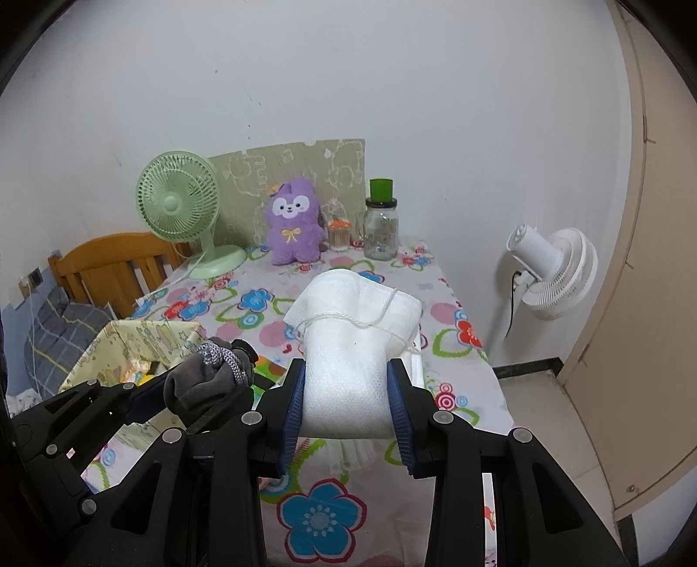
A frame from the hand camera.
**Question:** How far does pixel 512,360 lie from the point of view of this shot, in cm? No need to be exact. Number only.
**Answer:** 105

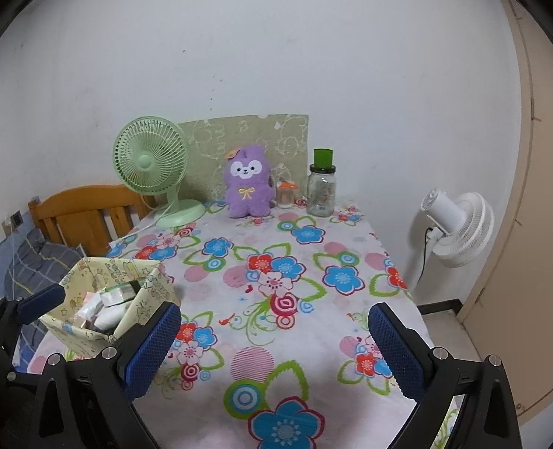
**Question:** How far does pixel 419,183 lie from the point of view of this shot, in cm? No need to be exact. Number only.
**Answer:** 72

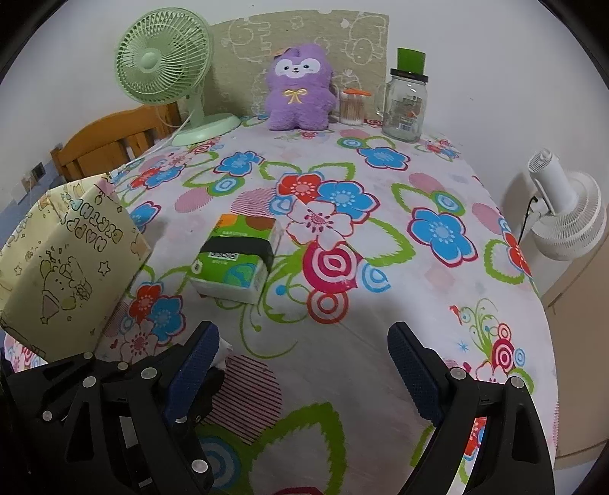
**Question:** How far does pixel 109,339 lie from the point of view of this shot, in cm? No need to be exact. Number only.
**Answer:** 14

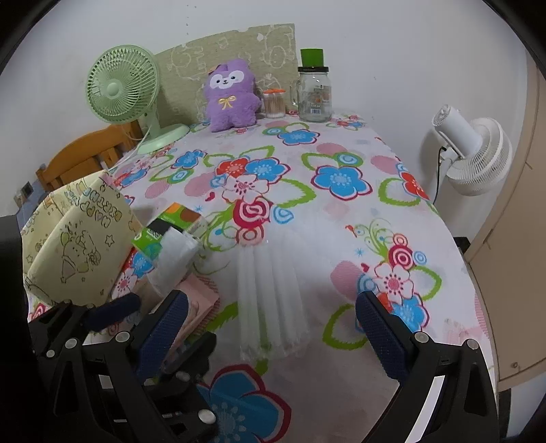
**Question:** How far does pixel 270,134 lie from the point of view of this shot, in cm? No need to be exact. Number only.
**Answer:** 40

